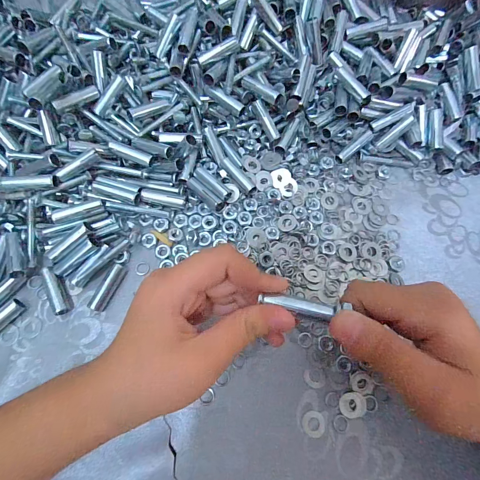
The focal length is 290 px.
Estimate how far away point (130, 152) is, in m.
0.26
